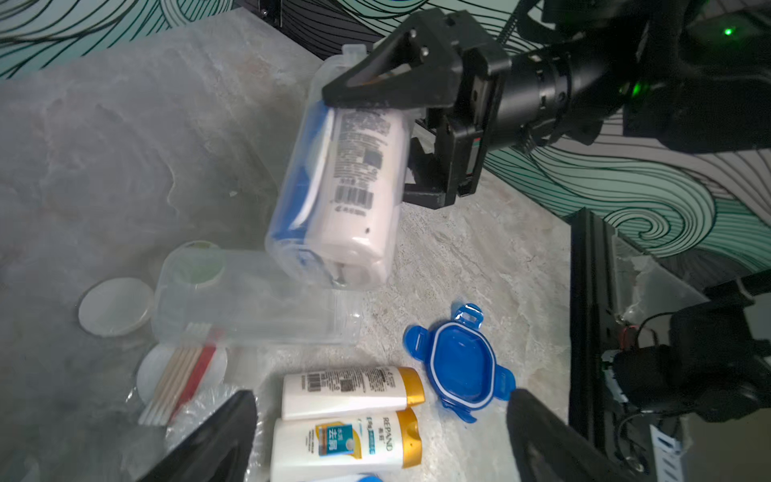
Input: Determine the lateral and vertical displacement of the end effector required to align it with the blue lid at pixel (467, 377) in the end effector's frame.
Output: right by 0.093 m, then down by 0.159 m
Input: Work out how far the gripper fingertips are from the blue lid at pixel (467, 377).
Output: 0.229 m
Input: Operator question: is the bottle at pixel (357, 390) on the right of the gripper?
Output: no
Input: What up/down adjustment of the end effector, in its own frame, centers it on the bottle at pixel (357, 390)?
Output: down by 0.116 m
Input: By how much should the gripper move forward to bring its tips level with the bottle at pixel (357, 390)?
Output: 0.089 m
